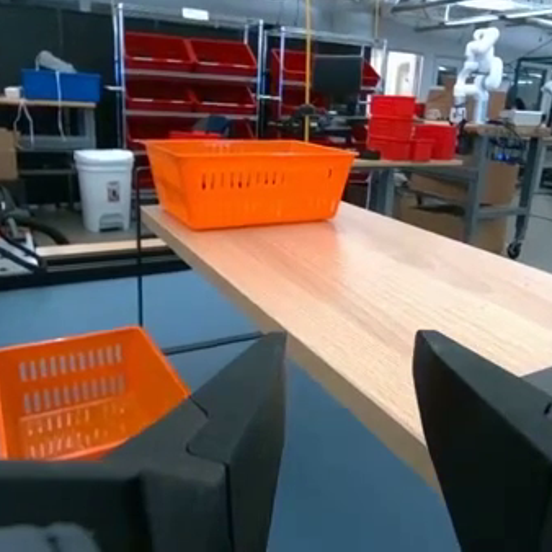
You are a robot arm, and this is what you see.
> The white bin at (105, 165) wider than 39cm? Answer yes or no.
No
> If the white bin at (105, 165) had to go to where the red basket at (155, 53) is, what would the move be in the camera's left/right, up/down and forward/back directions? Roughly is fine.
Right 26cm, up 82cm and forward 24cm
